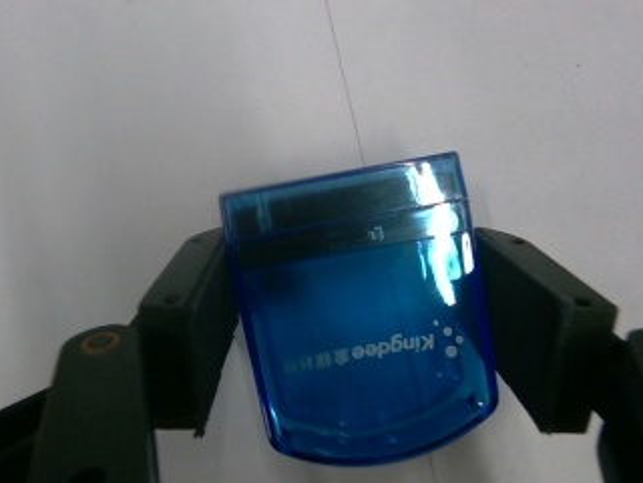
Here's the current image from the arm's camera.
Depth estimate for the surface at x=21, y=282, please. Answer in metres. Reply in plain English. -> It's about 0.11 m away.
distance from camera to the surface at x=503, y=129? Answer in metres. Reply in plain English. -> 0.11 m from the camera.
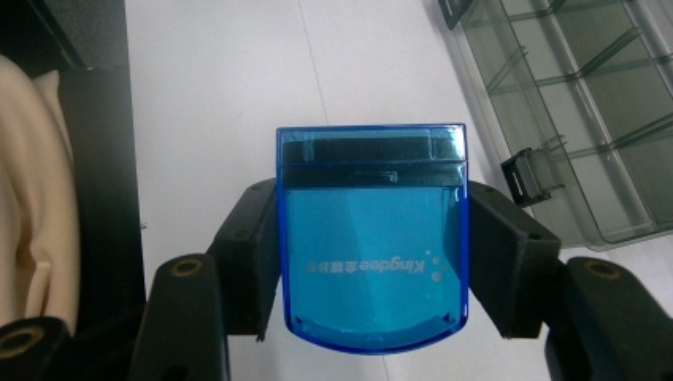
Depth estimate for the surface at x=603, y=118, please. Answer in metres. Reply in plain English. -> It's about 0.20 m away.
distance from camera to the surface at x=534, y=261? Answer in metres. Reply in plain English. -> 0.07 m from the camera.
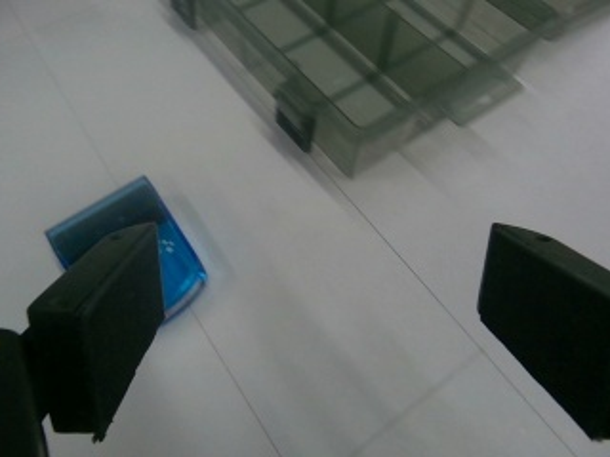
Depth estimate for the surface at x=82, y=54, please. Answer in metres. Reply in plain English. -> It's about 0.25 m away.
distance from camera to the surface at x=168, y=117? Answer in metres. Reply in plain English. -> 0.23 m from the camera.
